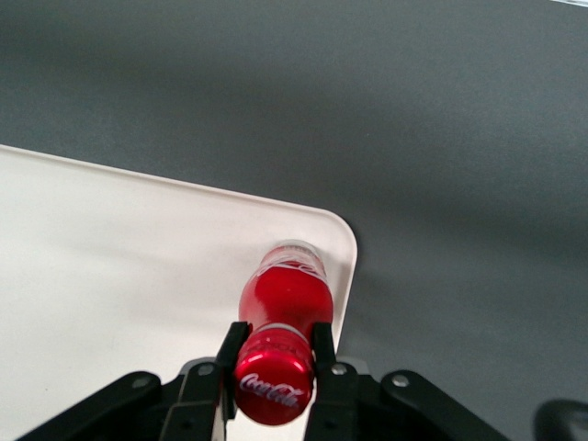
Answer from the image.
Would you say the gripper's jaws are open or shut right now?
Partly open, around a bottle
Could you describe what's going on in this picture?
A black gripper has its two jaws on either side of a Coca-Cola bottle with a red cap. The bottle is over the corner of a white tray with rounded edges. The tray sits on a plain dark grey surface.
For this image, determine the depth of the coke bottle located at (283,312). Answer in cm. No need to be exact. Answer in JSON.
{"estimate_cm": 14}
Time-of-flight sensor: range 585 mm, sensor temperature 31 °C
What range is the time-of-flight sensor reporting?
The time-of-flight sensor reports a range of 585 mm.
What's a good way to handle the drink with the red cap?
Hold it gently but firmly around its sides and keep it steady so it isn't squeezed or shaken.
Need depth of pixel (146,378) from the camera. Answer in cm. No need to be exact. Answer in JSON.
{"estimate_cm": 11}
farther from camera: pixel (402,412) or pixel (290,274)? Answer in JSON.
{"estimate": "pixel (290,274)"}
